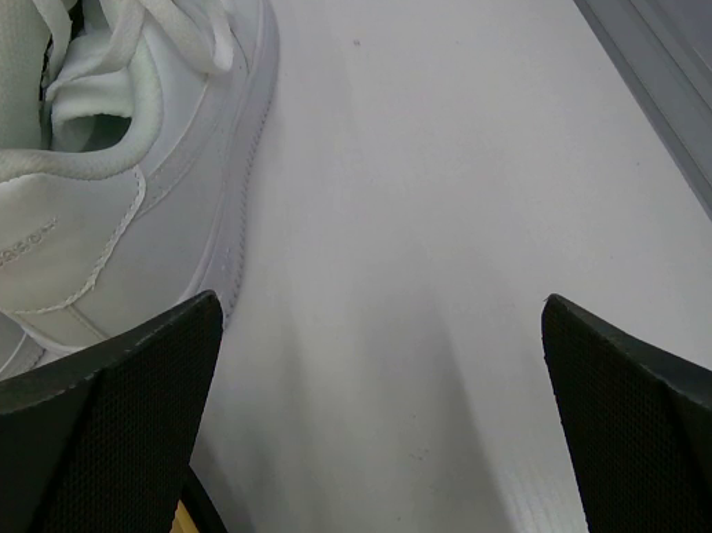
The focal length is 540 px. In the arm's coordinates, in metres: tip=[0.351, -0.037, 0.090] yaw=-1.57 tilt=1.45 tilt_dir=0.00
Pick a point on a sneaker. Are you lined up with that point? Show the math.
Sneaker: pixel (114, 94)
Going straight down, the gripper lands at: (387, 390)
Gap right in the picture ≈ -0.095 m
Gap up in the picture ≈ 0.081 m
Picture right, in the arm's axes = (cos(yaw), sin(yaw)) = (cos(-1.57), sin(-1.57)) = (0.001, -1.000)
Picture up, in the arm's axes = (-sin(yaw), cos(yaw)) = (1.000, 0.001)
Move = gap right · picture right + gap up · picture up = -0.095 · (0.001, -1.000) + 0.081 · (1.000, 0.001) = (0.081, 0.095) m
New position = tip + move = (0.351, -0.037) + (0.081, 0.095) = (0.432, 0.058) m
Length of the move = √(0.081² + 0.095²) = 0.125 m
Lined up (within 0.02 m)? 0.125 ≥ 0.02, so no
